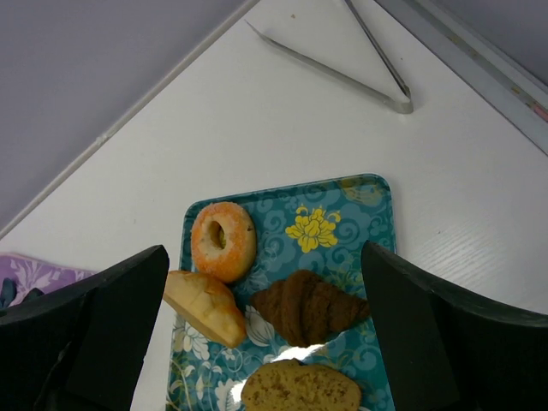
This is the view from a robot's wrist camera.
Does the gap between the lens and the spot at pixel (419, 332) exceed 5 inches? True or false?
Answer:
false
Does the gap between the lens and the spot at pixel (402, 341) exceed 7 inches? True or false?
Answer:
false
Does the gap between the lens and the spot at pixel (282, 98) exceed 12 inches? True or false?
Answer:
true
Does the gap between the lens and the spot at pixel (112, 181) exceed 38 inches? True or false?
Answer:
false
Does the gap between the lens and the spot at pixel (388, 219) exceed 20 inches? True or false?
Answer:
false
